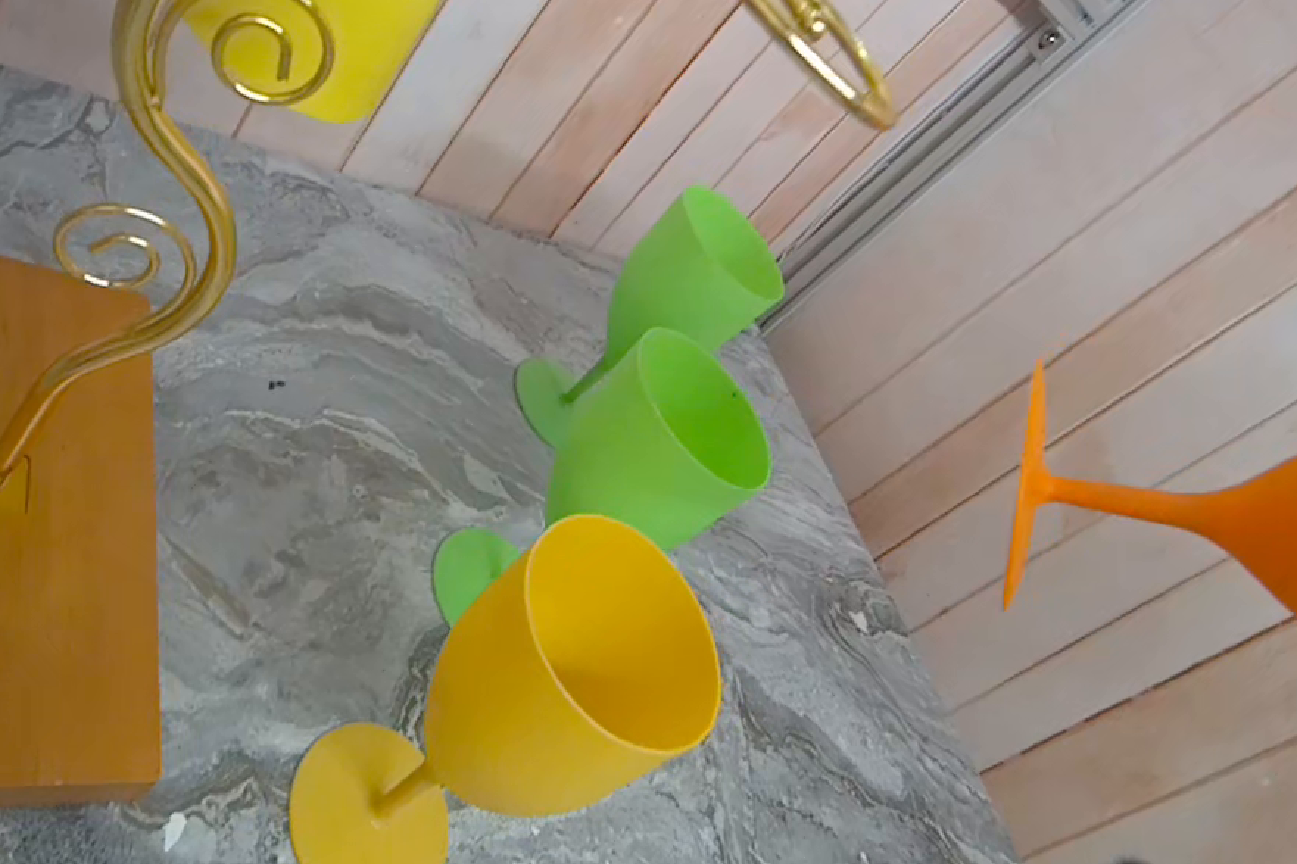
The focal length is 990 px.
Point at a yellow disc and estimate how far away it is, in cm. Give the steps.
Position in the image: (367, 860)
Edges: (290, 822), (446, 822)
Span in pixels = 446 - 290 = 156 px
True span ≈ 6.6 cm
Depth = focal length * true span / span in pixels = 990 * 6.6 / 156 = 41.9 cm
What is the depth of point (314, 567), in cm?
45.6
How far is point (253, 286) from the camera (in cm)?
53.0
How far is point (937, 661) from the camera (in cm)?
84.7
